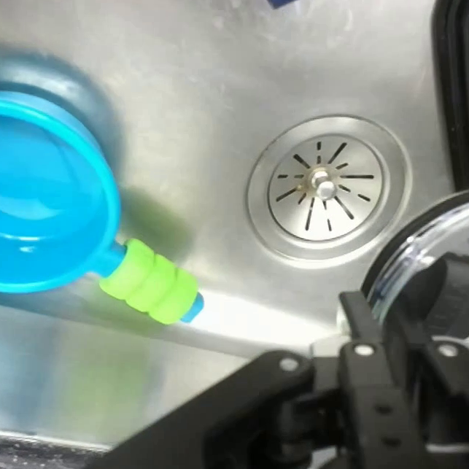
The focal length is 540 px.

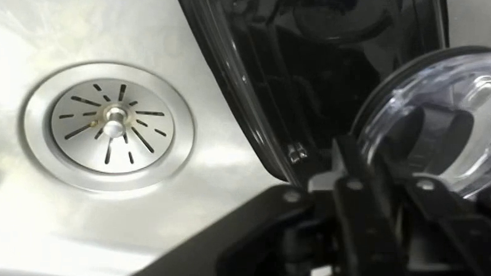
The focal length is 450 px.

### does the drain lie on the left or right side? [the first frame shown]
right

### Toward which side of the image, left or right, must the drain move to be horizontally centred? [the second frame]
right

